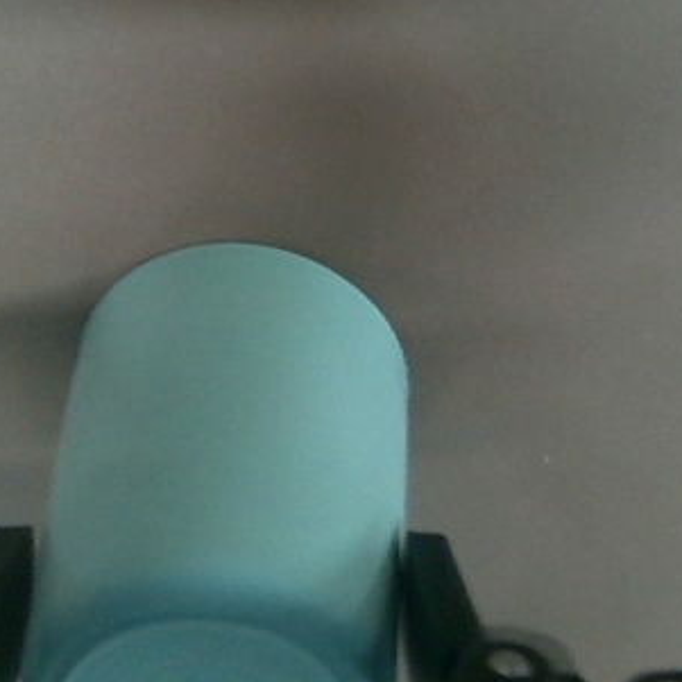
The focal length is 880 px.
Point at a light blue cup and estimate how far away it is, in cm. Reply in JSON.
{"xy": [214, 646], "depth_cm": 12.4}
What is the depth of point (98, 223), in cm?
18.3
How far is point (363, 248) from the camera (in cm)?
18.5
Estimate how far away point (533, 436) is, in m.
0.21
